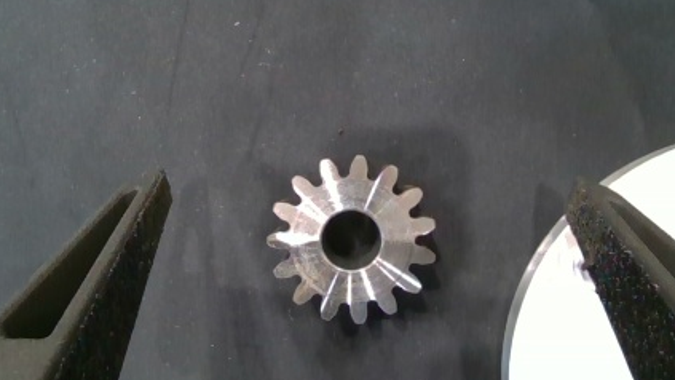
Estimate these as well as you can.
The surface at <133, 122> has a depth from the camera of 15.5 centimeters.
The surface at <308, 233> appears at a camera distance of 13.2 centimeters.
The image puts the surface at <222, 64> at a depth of 15.4 centimeters.
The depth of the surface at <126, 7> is 15.3 centimeters.
